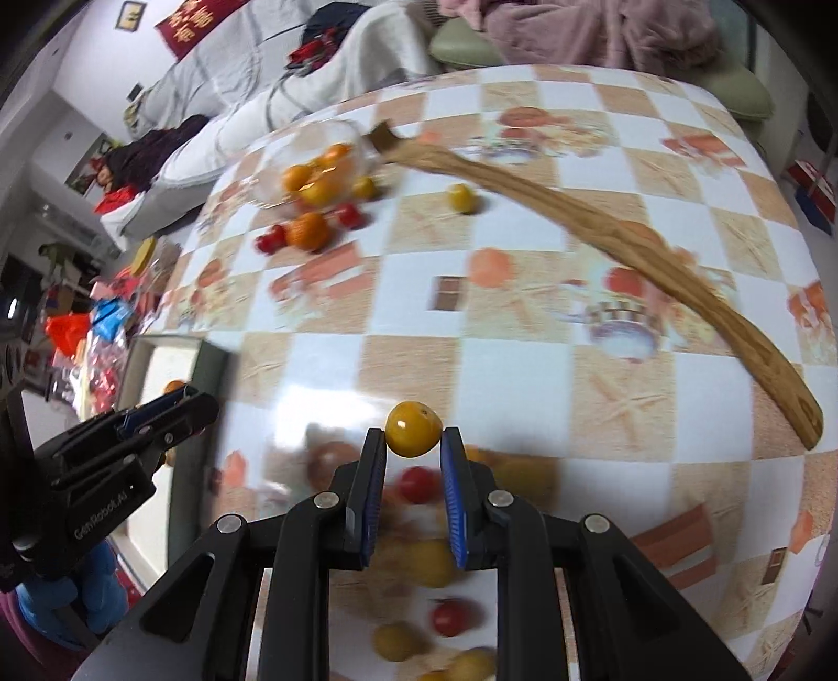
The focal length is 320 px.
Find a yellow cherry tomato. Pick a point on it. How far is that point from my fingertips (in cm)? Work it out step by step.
Where the fingertips would meet: pixel (413, 446), depth ~ 12.9 cm
Yellow cherry tomato: pixel (413, 429), depth ~ 11.6 cm
Forward = object depth - fingertip depth = 11.6 - 12.9 = -1.3 cm
Right of the fingertips ~ 0.0 cm
Down from the fingertips ~ -1.0 cm
Total distance = sqrt(forward**2 + right**2 + down**2) = sqrt((-1.3)**2 + 0.0**2 + (-1.0)**2) = 1.6 cm
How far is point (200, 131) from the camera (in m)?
1.13
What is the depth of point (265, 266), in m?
0.28
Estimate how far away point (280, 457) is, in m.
0.21
